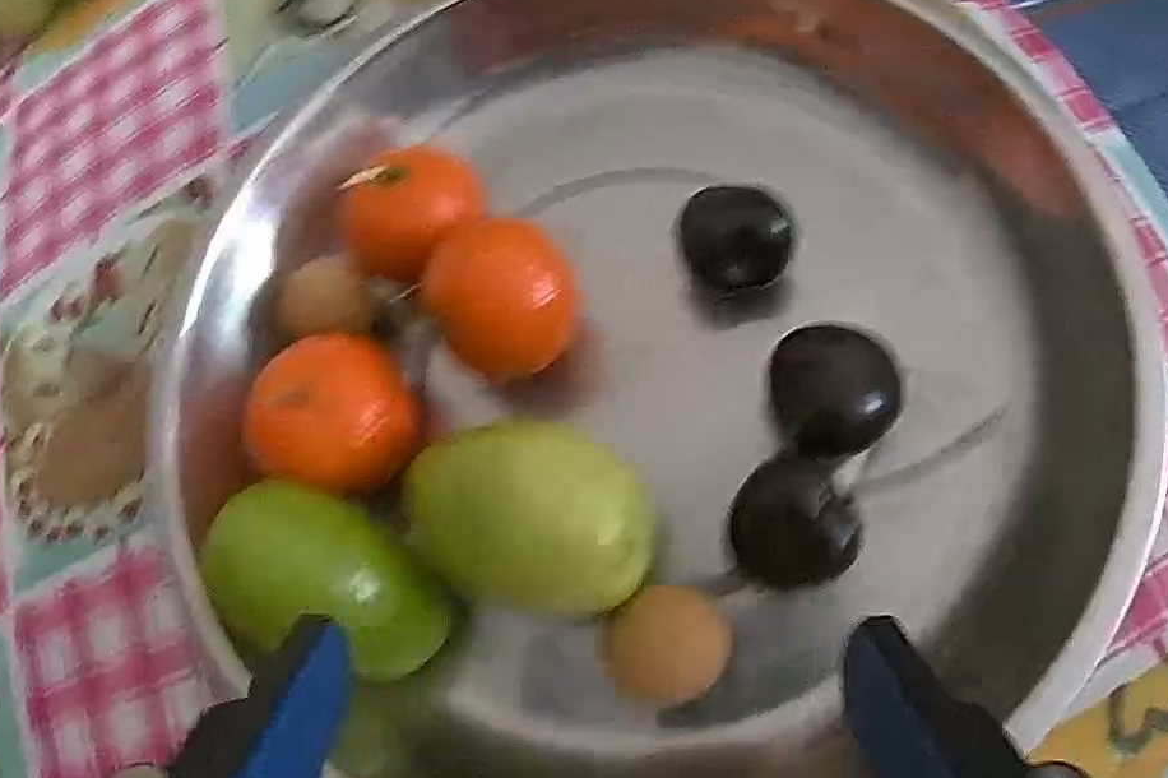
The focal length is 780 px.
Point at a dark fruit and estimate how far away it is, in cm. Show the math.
Position in the image: (838, 393)
Opposite edges: (768, 390), (902, 390)
Apparent size = 902 - 768 = 134 px
True size: about 2.9 cm
Depth = focal length * true size / apparent size = 780 * 2.9 / 134 = 16.9 cm
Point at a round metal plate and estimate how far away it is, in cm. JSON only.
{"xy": [605, 83], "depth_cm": 21.1}
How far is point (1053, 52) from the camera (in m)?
0.194
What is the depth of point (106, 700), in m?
0.191
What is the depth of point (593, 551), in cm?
14.4
